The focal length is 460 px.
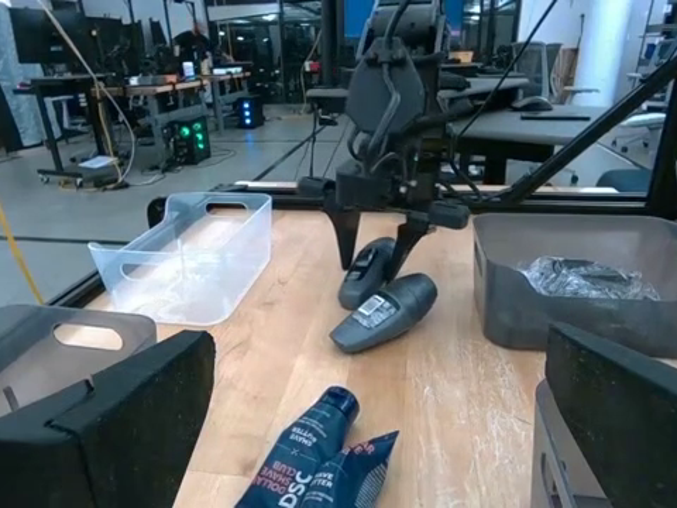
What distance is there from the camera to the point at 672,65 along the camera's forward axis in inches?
23.88

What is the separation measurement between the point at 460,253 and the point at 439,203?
0.575ft

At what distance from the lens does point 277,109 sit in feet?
15.39

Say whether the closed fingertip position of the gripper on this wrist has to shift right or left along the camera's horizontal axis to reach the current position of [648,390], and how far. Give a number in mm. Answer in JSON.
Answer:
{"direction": "right", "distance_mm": 41}

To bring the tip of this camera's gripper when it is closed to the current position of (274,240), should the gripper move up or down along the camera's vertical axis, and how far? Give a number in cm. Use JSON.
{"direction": "up", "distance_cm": 3.9}

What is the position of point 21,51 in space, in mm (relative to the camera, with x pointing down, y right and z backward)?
(-1487, -2329, -3325)

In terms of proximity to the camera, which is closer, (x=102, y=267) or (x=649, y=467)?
(x=649, y=467)

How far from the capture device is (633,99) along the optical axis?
2.174 feet

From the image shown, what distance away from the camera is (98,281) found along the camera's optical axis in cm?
53.0

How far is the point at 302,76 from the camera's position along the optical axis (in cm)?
450.1

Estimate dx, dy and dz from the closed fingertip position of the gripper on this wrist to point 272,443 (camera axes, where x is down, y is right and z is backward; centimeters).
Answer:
(11.1, -5.5, -20.3)

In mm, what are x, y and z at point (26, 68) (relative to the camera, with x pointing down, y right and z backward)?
(-1452, -2448, -3542)

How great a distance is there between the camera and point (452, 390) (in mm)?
356

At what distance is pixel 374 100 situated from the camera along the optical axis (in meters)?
0.38

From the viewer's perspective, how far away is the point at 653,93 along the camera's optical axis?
64.3cm

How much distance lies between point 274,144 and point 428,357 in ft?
13.32

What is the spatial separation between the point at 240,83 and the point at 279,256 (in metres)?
4.39

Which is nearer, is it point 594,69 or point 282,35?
point 594,69

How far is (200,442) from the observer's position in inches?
12.44

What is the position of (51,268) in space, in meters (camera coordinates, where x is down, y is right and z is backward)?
(0.077, -1.489, -2.342)

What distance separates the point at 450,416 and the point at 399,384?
50 mm

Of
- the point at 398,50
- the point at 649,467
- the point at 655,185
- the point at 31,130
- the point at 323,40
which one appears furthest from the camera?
the point at 31,130

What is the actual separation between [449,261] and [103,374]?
0.53 meters

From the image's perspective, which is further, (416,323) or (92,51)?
(92,51)

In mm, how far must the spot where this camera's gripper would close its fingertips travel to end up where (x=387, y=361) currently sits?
296

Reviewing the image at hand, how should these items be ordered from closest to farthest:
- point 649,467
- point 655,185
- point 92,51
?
point 649,467
point 655,185
point 92,51

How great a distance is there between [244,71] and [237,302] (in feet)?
14.59
